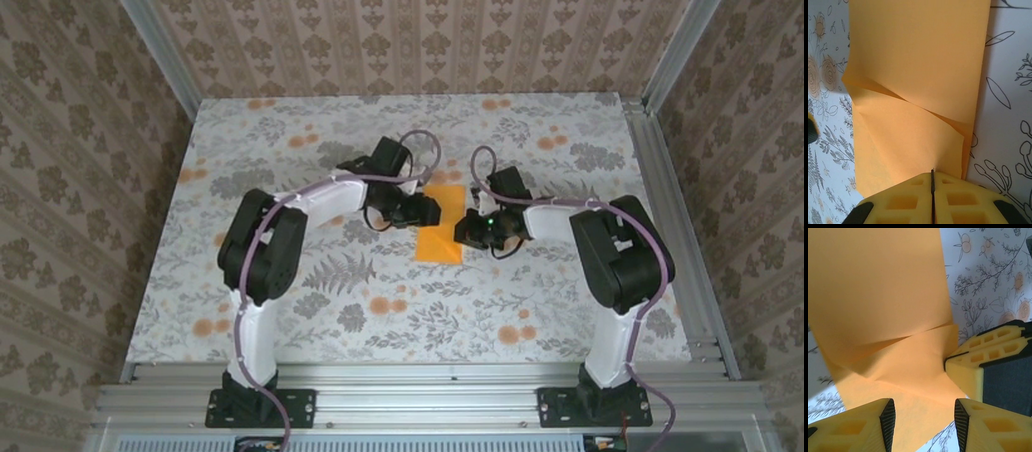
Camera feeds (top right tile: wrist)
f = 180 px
<question>Give the vertical distance between the gripper's pointing direction and the paper seen at (920, 56) in the hand-mounted camera view. Give it in millimeters. No need to be exact.</question>
<answer>59 millimetres up</answer>
<question>How far do I need to slide sideways to line up with the paper seen at (920, 56)? Give it in millimeters. No need to be exact.</question>
<answer>6 millimetres left</answer>
